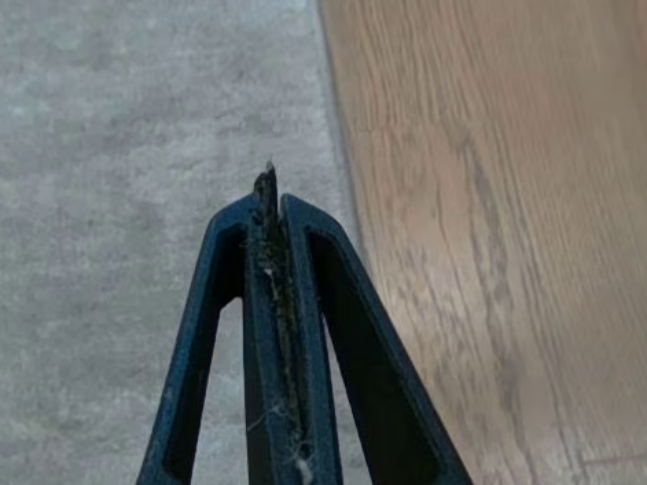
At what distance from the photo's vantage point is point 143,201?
29.29 inches

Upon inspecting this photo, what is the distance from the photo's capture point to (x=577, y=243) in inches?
30.30

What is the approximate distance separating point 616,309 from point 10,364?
490 millimetres

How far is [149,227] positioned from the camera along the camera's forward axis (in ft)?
2.416

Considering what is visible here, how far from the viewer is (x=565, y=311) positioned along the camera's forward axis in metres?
0.748

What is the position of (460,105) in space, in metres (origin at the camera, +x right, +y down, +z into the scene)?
(0.116, -0.119, 0.809)

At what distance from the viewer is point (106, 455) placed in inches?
26.07

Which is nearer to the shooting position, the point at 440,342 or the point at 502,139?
the point at 440,342

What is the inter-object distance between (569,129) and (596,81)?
5.6cm

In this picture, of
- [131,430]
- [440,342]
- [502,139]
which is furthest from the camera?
[502,139]

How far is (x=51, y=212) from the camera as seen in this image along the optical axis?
73.4 cm

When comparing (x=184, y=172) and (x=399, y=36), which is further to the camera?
(x=399, y=36)

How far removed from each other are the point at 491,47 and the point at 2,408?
0.530 m

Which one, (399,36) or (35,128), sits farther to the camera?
(399,36)

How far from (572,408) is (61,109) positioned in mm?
494

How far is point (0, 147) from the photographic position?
752mm

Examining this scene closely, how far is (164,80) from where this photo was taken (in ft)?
2.587

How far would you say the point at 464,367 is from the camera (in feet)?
2.374

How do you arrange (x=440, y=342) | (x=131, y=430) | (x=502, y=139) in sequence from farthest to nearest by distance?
(x=502, y=139) → (x=440, y=342) → (x=131, y=430)

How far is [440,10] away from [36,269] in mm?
435

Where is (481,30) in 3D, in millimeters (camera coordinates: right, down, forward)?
(139, -190, 839)

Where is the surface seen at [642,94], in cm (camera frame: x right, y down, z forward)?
(27.4, -12.8, 82.8)

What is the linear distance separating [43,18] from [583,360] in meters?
0.556
